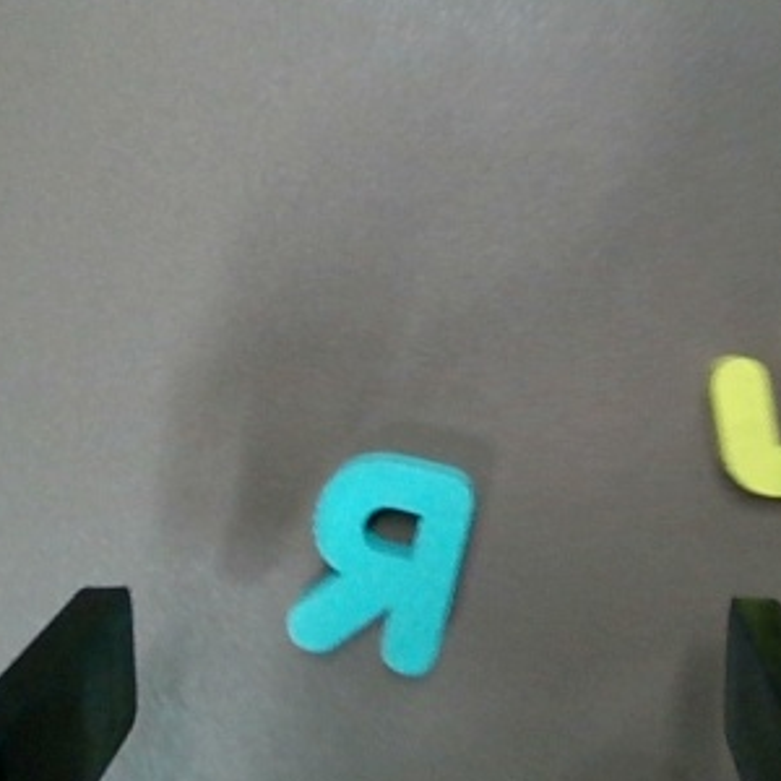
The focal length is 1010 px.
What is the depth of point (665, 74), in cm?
17.2
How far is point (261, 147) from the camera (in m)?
0.173
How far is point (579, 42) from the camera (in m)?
0.172
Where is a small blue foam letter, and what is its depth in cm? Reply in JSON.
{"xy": [402, 581], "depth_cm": 16.6}
